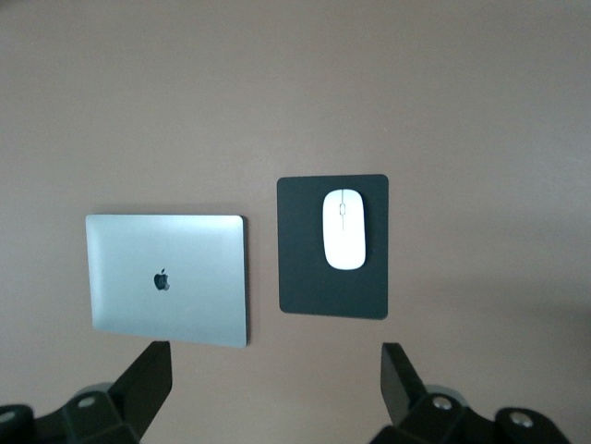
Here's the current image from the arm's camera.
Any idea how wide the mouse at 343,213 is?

approx. 56 mm

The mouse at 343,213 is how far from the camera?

approx. 496 mm

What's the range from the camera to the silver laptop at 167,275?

approx. 596 mm

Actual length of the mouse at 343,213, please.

approx. 113 mm

